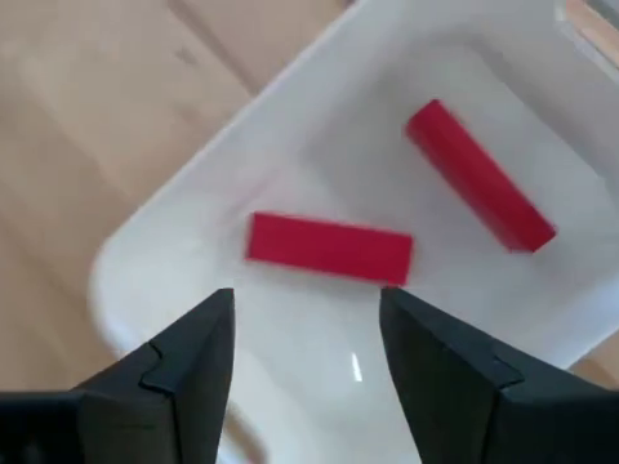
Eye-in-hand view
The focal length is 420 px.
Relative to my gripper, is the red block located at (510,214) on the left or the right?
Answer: right
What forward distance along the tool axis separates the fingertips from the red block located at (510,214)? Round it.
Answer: ~8 centimeters
